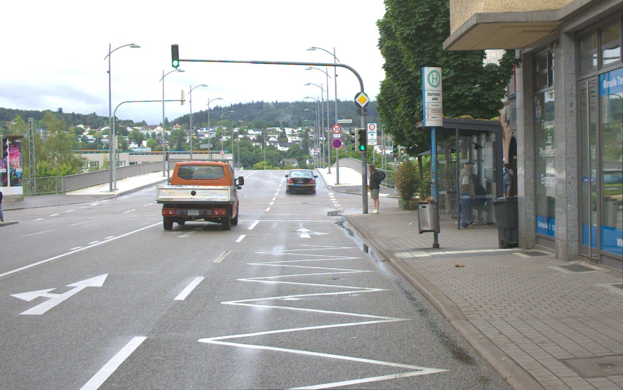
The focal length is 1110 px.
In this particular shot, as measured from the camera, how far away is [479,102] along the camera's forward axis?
3240cm

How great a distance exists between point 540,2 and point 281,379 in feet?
32.2

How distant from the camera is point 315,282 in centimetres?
1575

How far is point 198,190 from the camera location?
2984cm

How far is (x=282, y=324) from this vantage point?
37.3ft

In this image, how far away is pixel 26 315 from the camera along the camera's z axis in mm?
11995

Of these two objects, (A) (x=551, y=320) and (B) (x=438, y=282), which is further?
(B) (x=438, y=282)

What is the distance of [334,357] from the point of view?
9.41m

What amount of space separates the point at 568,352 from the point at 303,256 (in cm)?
1167

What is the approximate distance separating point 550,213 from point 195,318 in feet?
31.3

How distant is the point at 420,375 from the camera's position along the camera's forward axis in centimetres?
867

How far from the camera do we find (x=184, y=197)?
1175 inches

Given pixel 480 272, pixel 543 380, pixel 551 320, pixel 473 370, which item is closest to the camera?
pixel 543 380

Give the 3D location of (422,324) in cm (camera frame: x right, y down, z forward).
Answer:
(117, 136, 1141)

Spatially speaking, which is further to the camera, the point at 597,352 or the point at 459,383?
the point at 597,352

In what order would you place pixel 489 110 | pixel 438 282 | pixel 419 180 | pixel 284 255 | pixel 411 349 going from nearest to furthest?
pixel 411 349
pixel 438 282
pixel 284 255
pixel 489 110
pixel 419 180

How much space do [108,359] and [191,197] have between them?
20.7m

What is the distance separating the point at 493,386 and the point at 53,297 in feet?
23.4

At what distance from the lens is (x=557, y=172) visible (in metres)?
19.6

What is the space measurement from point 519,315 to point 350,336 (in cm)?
187

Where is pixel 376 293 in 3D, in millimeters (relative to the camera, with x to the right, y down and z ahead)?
(882, 1335, 14653)

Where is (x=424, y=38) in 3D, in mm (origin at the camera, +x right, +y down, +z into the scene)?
(3439, -4514, 33146)

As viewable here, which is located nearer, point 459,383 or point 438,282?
point 459,383
